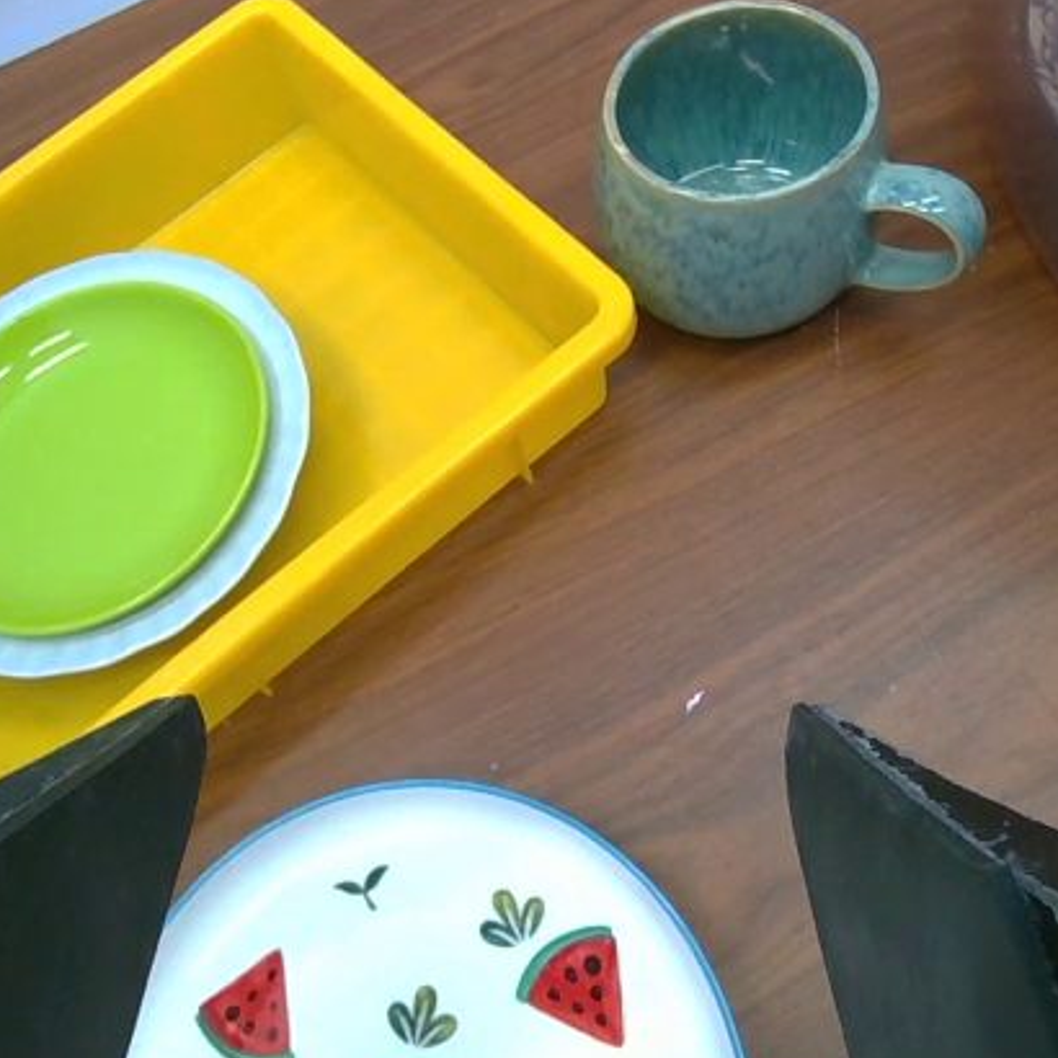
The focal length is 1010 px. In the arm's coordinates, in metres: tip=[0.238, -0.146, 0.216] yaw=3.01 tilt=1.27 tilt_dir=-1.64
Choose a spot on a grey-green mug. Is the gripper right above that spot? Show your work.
Grey-green mug: at (744, 171)
Going straight down, the gripper lands at: (615, 875)
Gap right in the image ≈ 0.062 m
Gap up in the image ≈ 0.280 m
Image right, in the arm's axes = (cos(yaw), sin(yaw)) = (cos(3.01), sin(3.01)) = (-0.991, 0.131)
Image up, in the arm's axes = (-sin(yaw), cos(yaw)) = (-0.131, -0.991)
Move = gap right × image right + gap up × image up = 0.062 × (-0.991, 0.131) + 0.280 × (-0.131, -0.991) = (-0.098, -0.269) m
Goal = tip + move = (0.238, -0.146) + (-0.098, -0.269) = (0.140, -0.415) m
Distance to move = √((-0.098)² + (-0.269)²) = 0.286 m
Lined up (within 0.02 m)? 0.286 ≥ 0.02, so no
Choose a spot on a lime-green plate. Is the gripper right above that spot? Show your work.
Lime-green plate: at (83, 455)
Going straight down, the gripper lands at: (615, 875)
Gap right in the image ≈ -0.198 m
Gap up in the image ≈ 0.154 m
Image right, in the arm's axes = (cos(yaw), sin(yaw)) = (cos(3.01), sin(3.01)) = (-0.991, 0.131)
Image up, in the arm's axes = (-sin(yaw), cos(yaw)) = (-0.131, -0.991)
Move = gap right × image right + gap up × image up = -0.198 × (-0.991, 0.131) + 0.154 × (-0.131, -0.991) = (0.176, -0.179) m
Goal = tip + move = (0.238, -0.146) + (0.176, -0.179) = (0.414, -0.325) m
Distance to move = √(0.176² + (-0.179)²) = 0.251 m
Lined up (within 0.02 m)? 0.251 ≥ 0.02, so no
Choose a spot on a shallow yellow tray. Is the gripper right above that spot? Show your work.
Shallow yellow tray: at (463, 331)
Going straight down, the gripper lands at: (615, 875)
Gap right in the image ≈ -0.058 m
Gap up in the image ≈ 0.219 m
Image right, in the arm's axes = (cos(yaw), sin(yaw)) = (cos(3.01), sin(3.01)) = (-0.991, 0.131)
Image up, in the arm's axes = (-sin(yaw), cos(yaw)) = (-0.131, -0.991)
Move = gap right × image right + gap up × image up = -0.058 × (-0.991, 0.131) + 0.219 × (-0.131, -0.991) = (0.029, -0.225) m
Goal = tip + move = (0.238, -0.146) + (0.029, -0.225) = (0.267, -0.371) m
Distance to move = √(0.029² + (-0.225)²) = 0.227 m
Lined up (within 0.02 m)? 0.227 ≥ 0.02, so no
